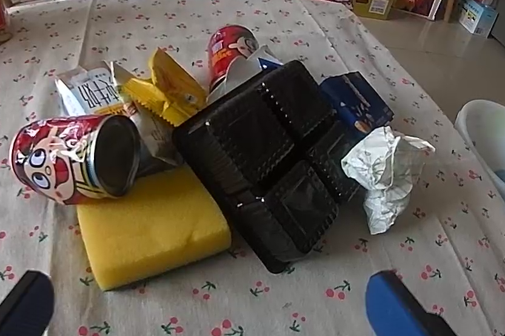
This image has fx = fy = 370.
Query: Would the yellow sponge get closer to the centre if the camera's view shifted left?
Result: yes
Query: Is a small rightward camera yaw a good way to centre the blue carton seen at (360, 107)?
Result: yes
